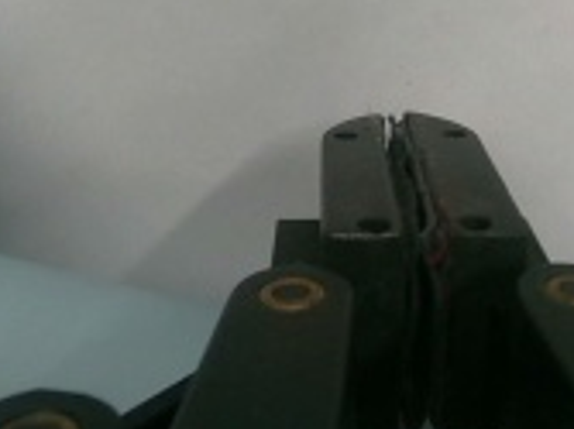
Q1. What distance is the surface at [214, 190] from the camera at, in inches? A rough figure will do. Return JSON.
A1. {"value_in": 5}

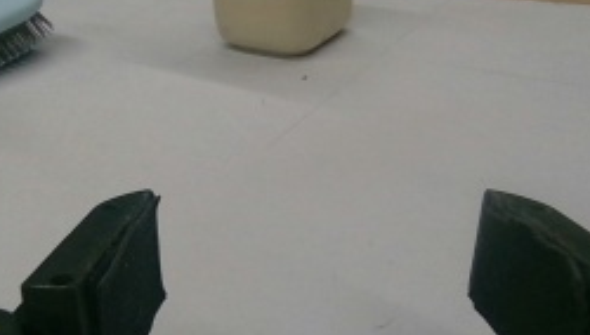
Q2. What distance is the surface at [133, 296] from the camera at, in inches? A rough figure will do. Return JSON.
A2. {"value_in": 3}

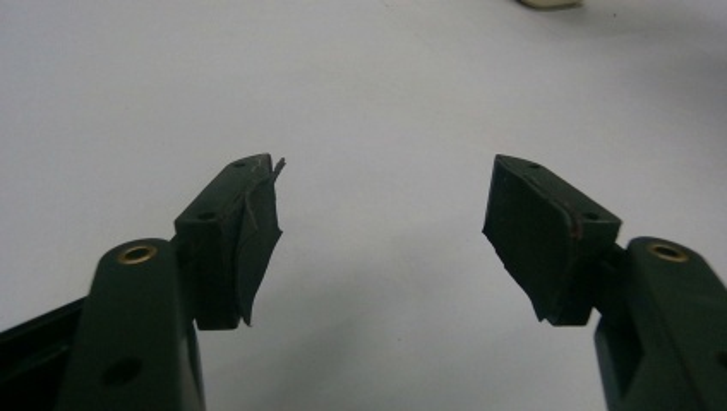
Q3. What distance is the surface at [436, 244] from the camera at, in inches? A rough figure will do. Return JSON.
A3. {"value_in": 6}

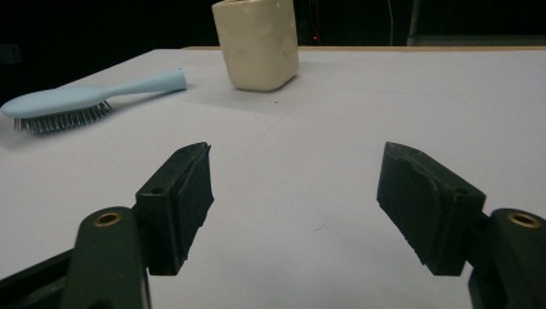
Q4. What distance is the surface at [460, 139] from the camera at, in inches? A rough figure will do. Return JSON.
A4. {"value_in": 9}

